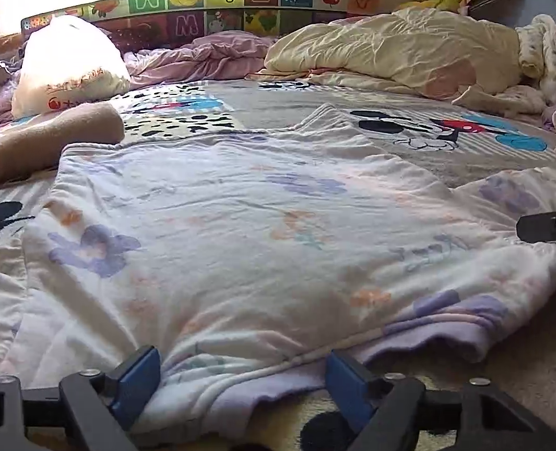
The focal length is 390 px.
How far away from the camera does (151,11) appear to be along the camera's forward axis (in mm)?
1512

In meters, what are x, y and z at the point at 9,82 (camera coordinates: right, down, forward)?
(-0.968, -0.567, 1.118)

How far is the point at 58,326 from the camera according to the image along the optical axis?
0.140 m

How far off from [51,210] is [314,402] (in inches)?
8.25

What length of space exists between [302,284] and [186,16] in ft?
5.806

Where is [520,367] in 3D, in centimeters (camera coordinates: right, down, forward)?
(11.5, 6.2, 14.6)

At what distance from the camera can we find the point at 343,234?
21.8 cm

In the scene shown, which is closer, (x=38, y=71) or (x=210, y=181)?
(x=210, y=181)

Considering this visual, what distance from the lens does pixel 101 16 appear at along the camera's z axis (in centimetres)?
145.4

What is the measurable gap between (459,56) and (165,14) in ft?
4.189

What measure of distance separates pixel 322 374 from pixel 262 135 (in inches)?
12.74

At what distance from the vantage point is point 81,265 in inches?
7.05

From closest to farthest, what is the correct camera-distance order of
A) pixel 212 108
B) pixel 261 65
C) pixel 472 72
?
pixel 212 108 → pixel 472 72 → pixel 261 65

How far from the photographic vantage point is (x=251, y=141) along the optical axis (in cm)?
41.2

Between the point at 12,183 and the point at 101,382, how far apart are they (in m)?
0.385

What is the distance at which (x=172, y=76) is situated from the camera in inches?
49.44

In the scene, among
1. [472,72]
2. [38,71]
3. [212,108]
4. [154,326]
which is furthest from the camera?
[38,71]

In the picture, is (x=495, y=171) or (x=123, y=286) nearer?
(x=123, y=286)

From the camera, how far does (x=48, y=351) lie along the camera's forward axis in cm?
12.6

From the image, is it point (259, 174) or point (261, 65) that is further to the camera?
point (261, 65)

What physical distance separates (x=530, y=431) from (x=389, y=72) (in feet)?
3.456

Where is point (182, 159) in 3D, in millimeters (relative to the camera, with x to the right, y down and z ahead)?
(-85, -60, 341)

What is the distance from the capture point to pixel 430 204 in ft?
0.864
